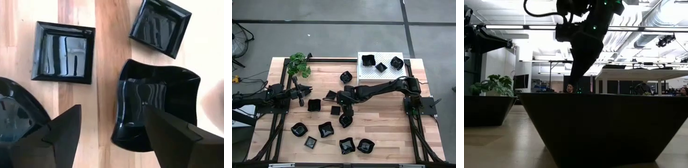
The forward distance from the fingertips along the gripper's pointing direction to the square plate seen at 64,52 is 0.070 m.
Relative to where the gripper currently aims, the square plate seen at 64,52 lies 0.051 m to the left and 0.030 m up.
